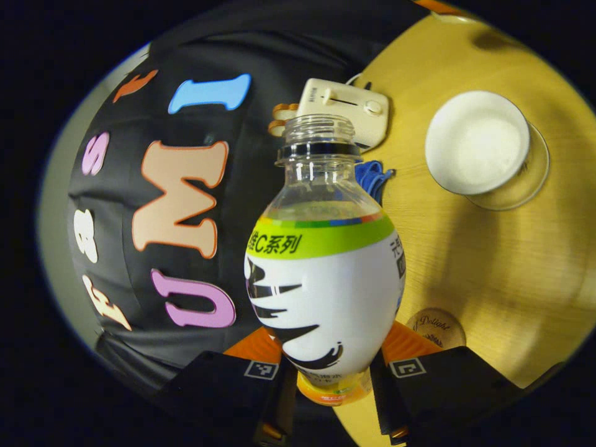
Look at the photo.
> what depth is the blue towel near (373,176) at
31.1 cm
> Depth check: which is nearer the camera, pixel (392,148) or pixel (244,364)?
Pixel (244,364)
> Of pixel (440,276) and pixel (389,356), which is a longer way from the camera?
Pixel (440,276)
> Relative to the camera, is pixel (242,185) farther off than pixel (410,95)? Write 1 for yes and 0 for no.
1
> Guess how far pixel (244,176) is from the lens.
61.2 cm
